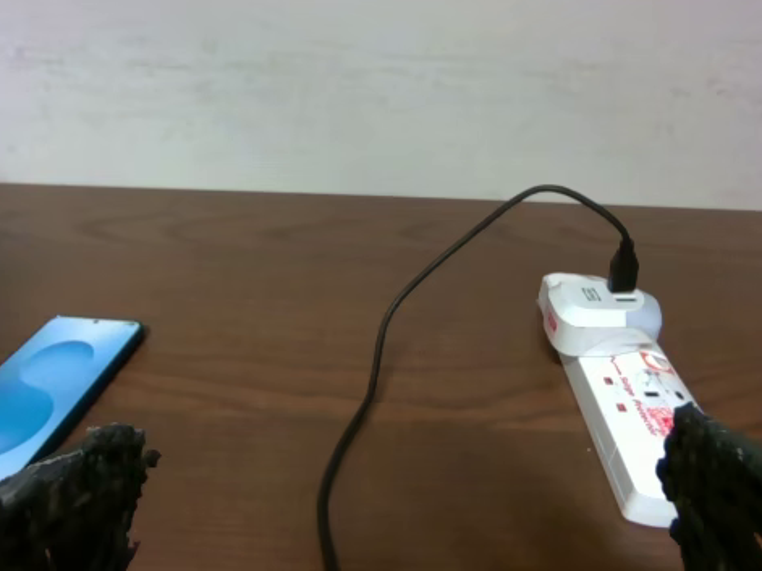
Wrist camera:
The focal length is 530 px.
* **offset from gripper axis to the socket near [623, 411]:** 13.2 centimeters to the right / 12.0 centimeters down.
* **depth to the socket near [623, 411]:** 29.5 centimeters.
